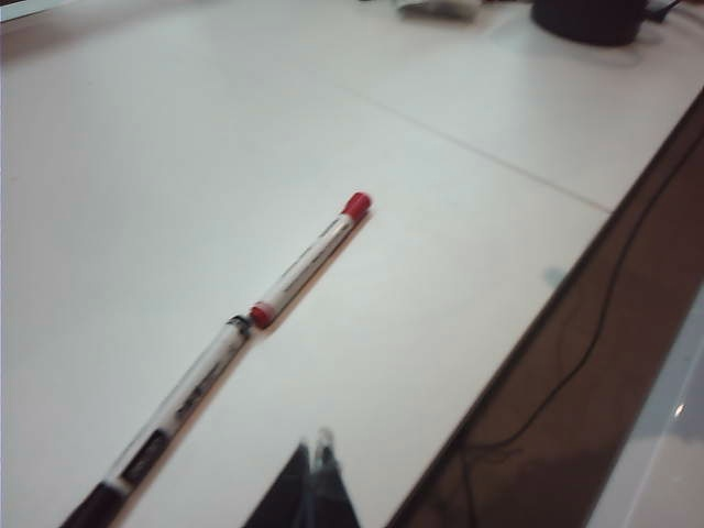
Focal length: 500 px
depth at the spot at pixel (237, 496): 25.3cm
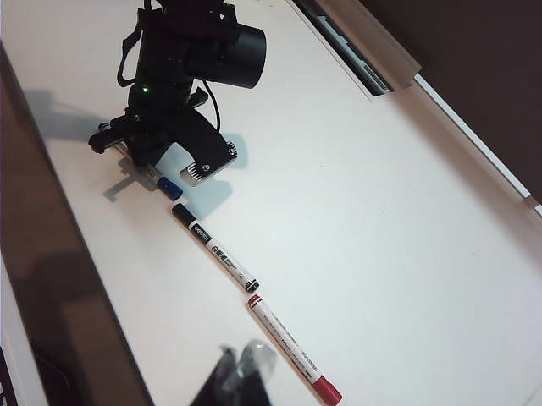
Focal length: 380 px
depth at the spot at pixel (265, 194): 54.9cm
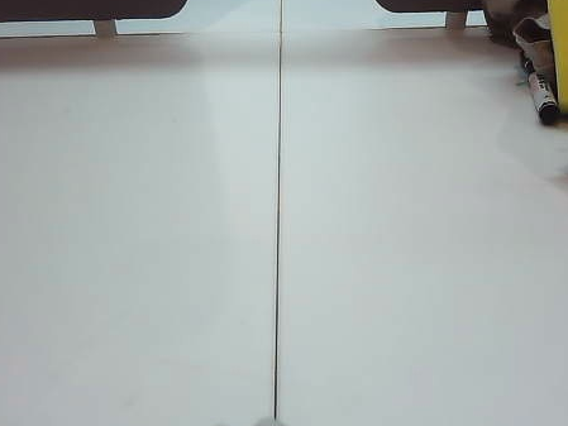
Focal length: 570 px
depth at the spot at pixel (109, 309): 30.4cm
